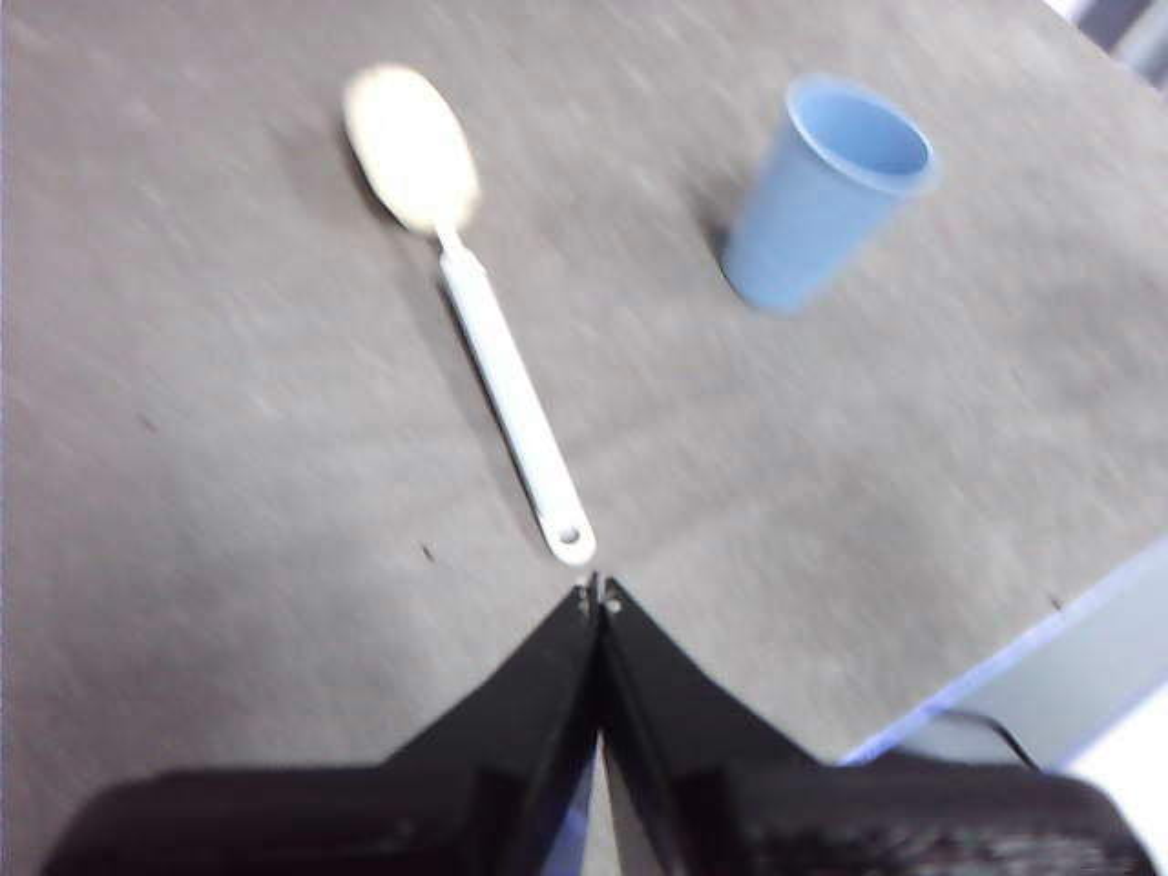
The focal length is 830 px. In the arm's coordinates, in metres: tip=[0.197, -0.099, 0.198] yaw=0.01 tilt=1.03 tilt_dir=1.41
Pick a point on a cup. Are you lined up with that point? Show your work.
Cup: pixel (825, 192)
Spot straight below the gripper: (447, 855)
Offset right in the image ≈ 0.154 m
Offset up in the image ≈ 0.304 m
Image right, in the arm's axes = (cos(yaw), sin(yaw)) = (cos(0.01), sin(0.01)) = (1.000, 0.010)
Image up, in the arm's axes = (-sin(yaw), cos(yaw)) = (-0.010, 1.000)
Move = offset right × image right + offset up × image up = 0.154 × (1.000, 0.010) + 0.304 × (-0.010, 1.000) = (0.151, 0.306) m
New position = tip + move = (0.197, -0.099) + (0.151, 0.306) = (0.348, 0.207) m
Length of the move = √(0.151² + 0.306²) = 0.341 m
Lined up (within 0.02 m)? 0.341 ≥ 0.02, so no
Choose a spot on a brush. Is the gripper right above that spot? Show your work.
Brush: pixel (479, 311)
Spot straight below the gripper: (447, 855)
Offset right in the image ≈ -0.013 m, ignoring height (the point only appears right of the landing spot because of the viewpoint)
Offset up in the image ≈ 0.227 m
Image right, in the arm's axes = (cos(yaw), sin(yaw)) = (cos(0.01), sin(0.01)) = (1.000, 0.010)
Image up, in the arm's axes = (-sin(yaw), cos(yaw)) = (-0.010, 1.000)
Move = offset right × image right + offset up × image up = -0.013 × (1.000, 0.010) + 0.227 × (-0.010, 1.000) = (-0.015, 0.227) m
New position = tip + move = (0.197, -0.099) + (-0.015, 0.227) = (0.182, 0.128) m
Length of the move = √((-0.015)² + 0.227²) = 0.227 m
Lined up (within 0.02 m)? 0.227 ≥ 0.02, so no
